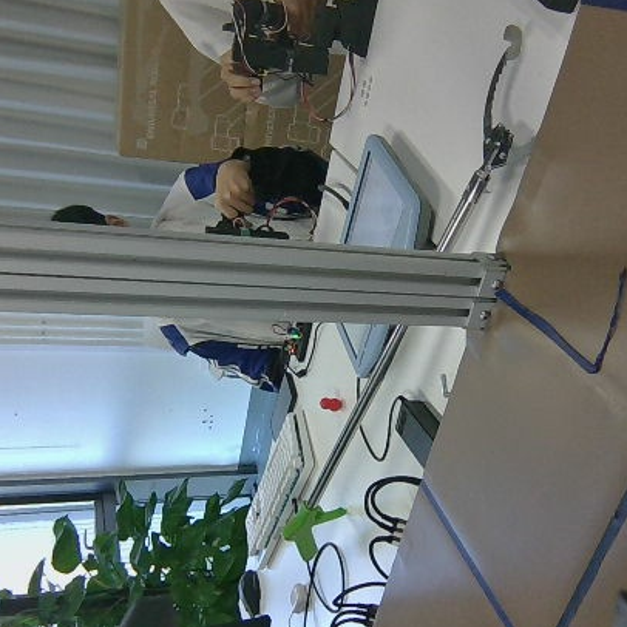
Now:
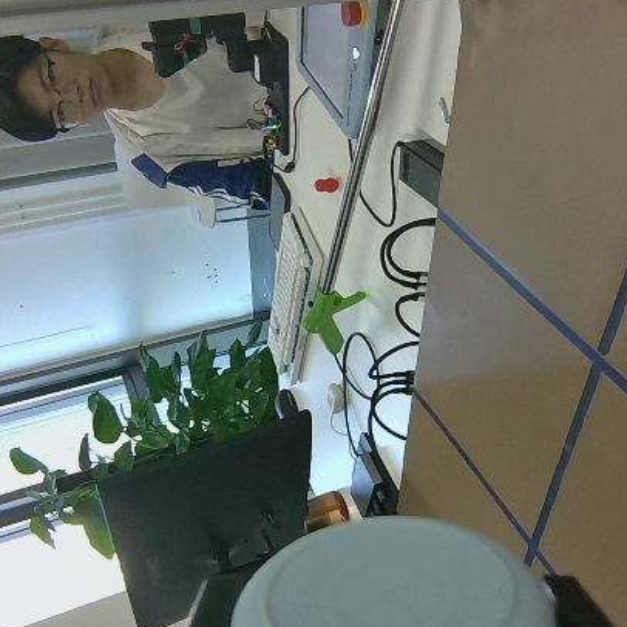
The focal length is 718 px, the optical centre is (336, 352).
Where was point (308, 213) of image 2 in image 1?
[309, 420]
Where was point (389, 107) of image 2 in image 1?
[399, 362]
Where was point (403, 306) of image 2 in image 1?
[377, 545]
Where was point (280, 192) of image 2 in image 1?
[288, 390]
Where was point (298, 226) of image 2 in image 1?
[298, 428]
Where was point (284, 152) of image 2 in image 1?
[300, 358]
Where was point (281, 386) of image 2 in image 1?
[249, 566]
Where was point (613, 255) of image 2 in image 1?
[560, 586]
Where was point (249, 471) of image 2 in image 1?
out of view
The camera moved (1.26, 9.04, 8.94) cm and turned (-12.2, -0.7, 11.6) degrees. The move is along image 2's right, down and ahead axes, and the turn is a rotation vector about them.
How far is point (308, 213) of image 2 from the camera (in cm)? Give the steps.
Same point in image 1: (309, 420)
Lens distortion: small
Without the rotation = (309, 420) rotated by (12.2, 0.7, -11.6) degrees = (316, 271)
Parallax in y = 271 − 213 = 58 px
Pixels from centre = 271 − 352 = -81 px
Depth = (focal length × move down − pixels from centre × move ahead) / parallax = (718 × 9.04 − (-81) × 8.94) / 58 = (6490.72 − (-724.14)) / 58 = 7214.86 / 58 = 124.4 cm
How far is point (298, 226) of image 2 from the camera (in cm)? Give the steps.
Same point in image 1: (298, 428)
Lens distortion: small
Without the rotation = (298, 428) rotated by (12.2, 0.7, -11.6) degrees = (307, 281)
Parallax in y = 281 − 226 = 55 px
Pixels from centre = 281 − 352 = -71 px
Depth = (focal length × move down − pixels from centre × move ahead) / parallax = (718 × 9.04 − (-71) × 8.94) / 55 = (6490.72 − (-634.74)) / 55 = 7125.46 / 55 = 129.6 cm
